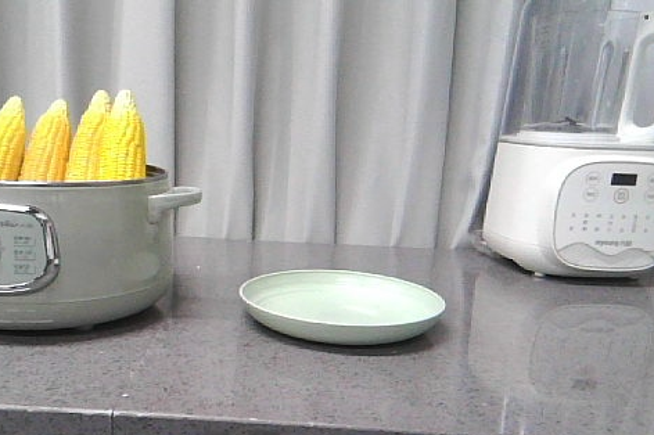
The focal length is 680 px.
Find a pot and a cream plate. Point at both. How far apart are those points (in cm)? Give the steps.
Pot: pixel (4, 255), depth ≈ 55.6 cm
Cream plate: pixel (319, 305), depth ≈ 71.3 cm
Gap in the image plane ≈ 27.4 cm
Depth gap = 71.3 − 55.6 = 15.7 cm
Distance = √(gap in the image plane² + depth gap²) = √(27.4² + 15.7²) = 31.6 cm
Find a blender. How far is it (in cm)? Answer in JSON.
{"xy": [584, 200], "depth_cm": 82.9}
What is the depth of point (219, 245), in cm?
103.3
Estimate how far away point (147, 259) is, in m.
0.63
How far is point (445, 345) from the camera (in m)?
0.63
